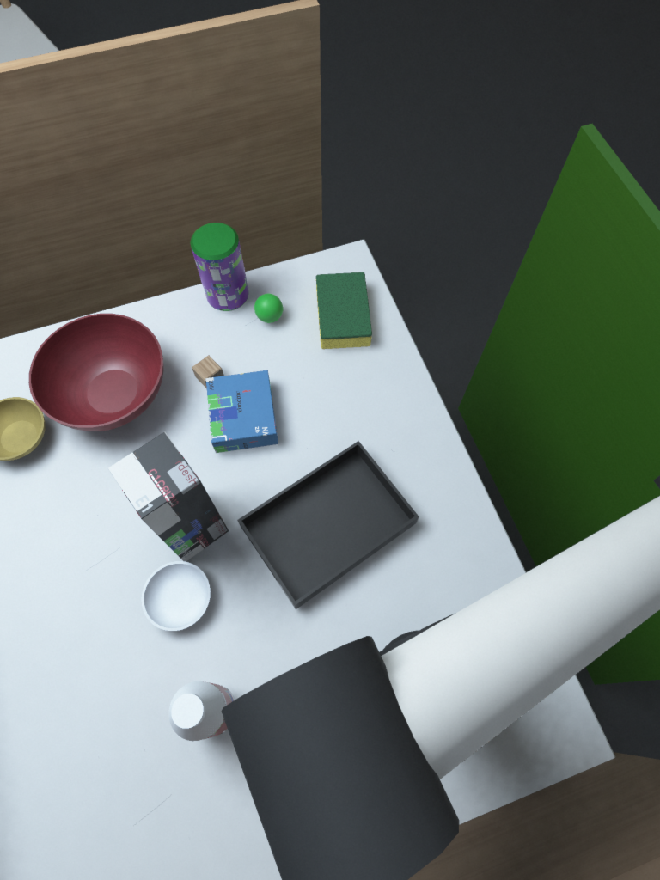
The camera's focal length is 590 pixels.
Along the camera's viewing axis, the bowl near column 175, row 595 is 73 cm out.
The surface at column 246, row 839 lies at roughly 63 cm from the camera.
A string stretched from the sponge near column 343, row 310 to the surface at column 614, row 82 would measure 230 cm.
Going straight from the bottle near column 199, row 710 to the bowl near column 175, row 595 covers 19 cm.
